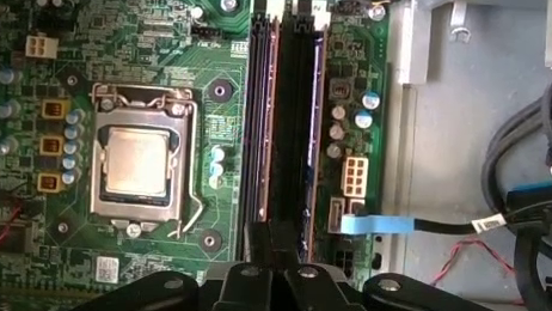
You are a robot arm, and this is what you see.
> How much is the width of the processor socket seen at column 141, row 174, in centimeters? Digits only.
4.9
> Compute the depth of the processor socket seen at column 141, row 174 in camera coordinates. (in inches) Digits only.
9.2
